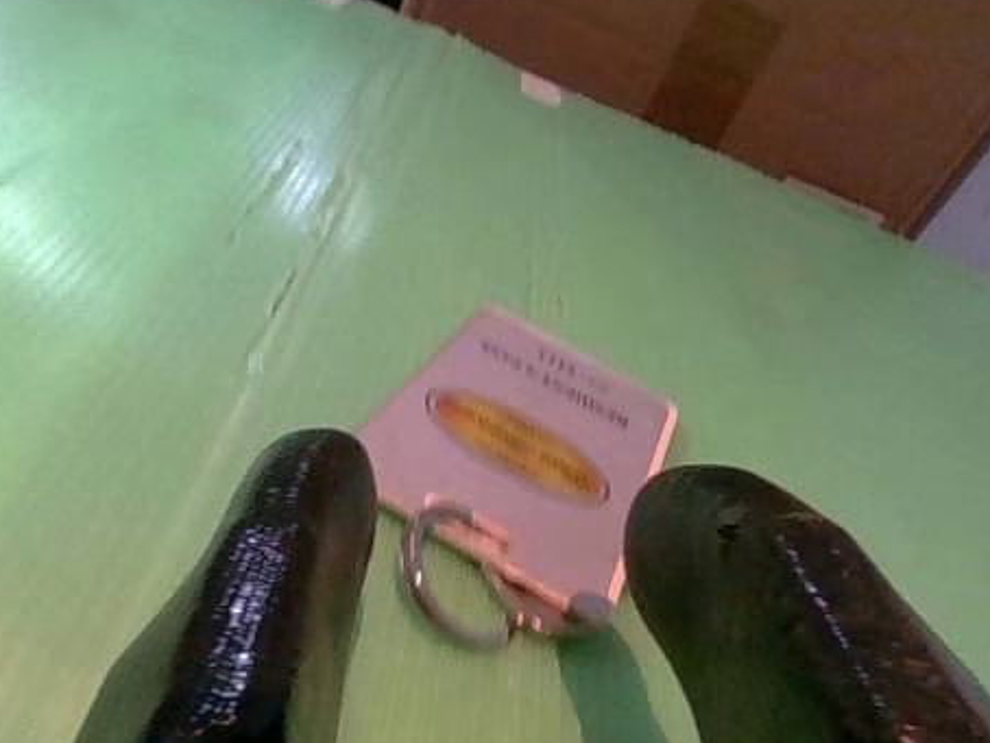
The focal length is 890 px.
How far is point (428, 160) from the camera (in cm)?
30.2
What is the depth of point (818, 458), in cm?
24.2
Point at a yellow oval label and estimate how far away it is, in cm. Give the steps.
Position in the image: (478, 423)
Edges: (428, 395), (607, 494)
Apparent size = √((607 − 428)² + (494 − 395)²) = 205 px
True size ≈ 4.1 cm
Distance from the camera = focal length × true size / apparent size = 890 × 4.1 / 205 = 17.8 cm
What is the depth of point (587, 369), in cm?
21.7
